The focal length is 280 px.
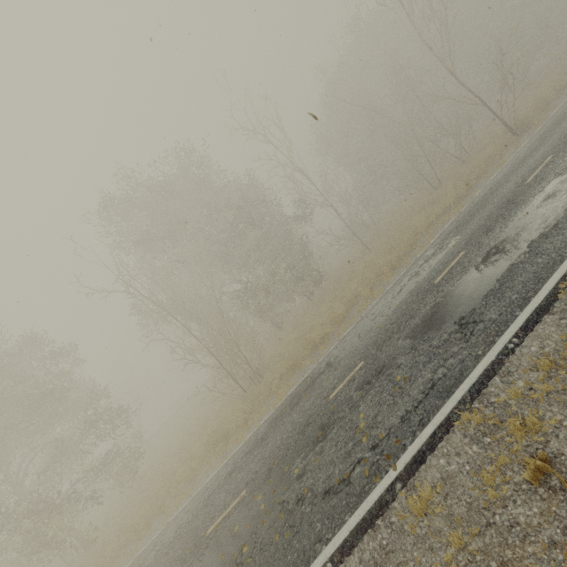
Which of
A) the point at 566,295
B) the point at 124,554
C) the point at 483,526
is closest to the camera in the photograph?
the point at 483,526

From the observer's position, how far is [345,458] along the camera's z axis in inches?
236

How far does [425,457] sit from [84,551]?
22.9 metres

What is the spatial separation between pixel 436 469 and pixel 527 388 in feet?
6.25

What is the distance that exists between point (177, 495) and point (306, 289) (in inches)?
609

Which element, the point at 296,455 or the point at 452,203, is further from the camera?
the point at 452,203

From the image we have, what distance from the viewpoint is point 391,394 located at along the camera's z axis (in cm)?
649

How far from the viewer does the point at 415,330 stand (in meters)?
7.78

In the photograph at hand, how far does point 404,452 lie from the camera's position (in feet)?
16.6

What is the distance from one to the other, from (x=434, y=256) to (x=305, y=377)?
23.5 ft

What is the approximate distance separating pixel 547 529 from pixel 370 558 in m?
2.40

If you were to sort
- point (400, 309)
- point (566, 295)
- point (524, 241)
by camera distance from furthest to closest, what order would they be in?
point (400, 309), point (524, 241), point (566, 295)

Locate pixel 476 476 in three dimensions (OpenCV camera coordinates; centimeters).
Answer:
(271, 271, 399)

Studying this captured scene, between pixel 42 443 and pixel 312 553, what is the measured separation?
2331cm

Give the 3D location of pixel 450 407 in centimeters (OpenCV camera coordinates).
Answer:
(298, 221, 507)

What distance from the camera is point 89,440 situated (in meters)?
27.4

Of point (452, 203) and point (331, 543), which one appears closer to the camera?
point (331, 543)

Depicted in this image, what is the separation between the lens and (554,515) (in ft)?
10.2

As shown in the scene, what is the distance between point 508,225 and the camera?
8430 millimetres

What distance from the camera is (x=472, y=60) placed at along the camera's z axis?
27.6 metres

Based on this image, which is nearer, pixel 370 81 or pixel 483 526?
pixel 483 526

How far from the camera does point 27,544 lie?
42.0 ft
